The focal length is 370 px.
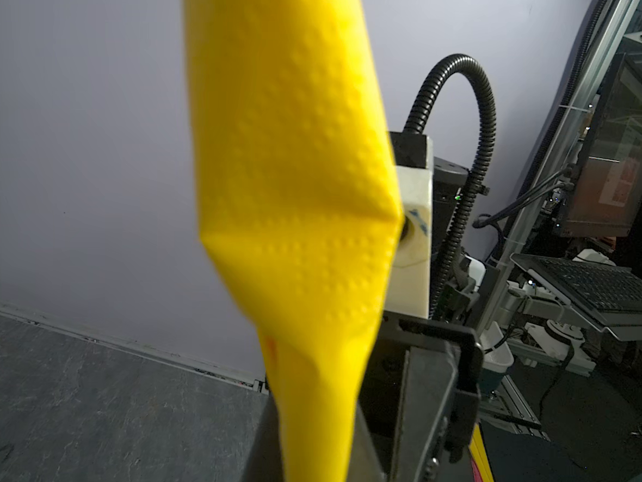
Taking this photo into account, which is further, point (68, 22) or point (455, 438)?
point (68, 22)

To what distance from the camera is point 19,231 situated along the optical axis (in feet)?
2.316

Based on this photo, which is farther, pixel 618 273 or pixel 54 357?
pixel 618 273

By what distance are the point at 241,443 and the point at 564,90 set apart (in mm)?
781

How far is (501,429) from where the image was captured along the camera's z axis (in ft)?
2.785

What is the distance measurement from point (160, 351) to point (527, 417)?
0.874 metres

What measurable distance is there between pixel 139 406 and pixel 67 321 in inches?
10.98

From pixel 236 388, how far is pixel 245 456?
13.0cm

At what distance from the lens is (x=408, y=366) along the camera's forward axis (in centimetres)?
16.0

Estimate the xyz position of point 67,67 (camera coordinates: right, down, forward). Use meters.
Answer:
(-0.449, -0.287, 0.600)

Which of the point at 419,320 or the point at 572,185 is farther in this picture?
the point at 572,185

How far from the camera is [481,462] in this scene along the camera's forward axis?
764 millimetres

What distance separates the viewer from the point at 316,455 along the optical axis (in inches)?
2.34

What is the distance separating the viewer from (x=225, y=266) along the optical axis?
56 millimetres

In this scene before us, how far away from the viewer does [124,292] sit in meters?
0.746

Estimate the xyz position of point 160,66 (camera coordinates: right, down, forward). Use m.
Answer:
(-0.281, -0.284, 0.601)

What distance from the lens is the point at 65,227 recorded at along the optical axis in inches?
27.64

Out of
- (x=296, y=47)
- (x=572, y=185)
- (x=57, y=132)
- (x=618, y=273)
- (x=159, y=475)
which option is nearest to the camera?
(x=296, y=47)

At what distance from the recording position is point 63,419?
57.4 centimetres

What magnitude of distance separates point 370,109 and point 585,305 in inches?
27.37

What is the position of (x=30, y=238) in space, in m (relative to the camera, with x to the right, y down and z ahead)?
(-0.586, -0.007, 0.710)

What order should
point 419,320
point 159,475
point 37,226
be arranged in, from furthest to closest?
point 37,226
point 159,475
point 419,320

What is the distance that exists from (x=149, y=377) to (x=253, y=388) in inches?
7.78
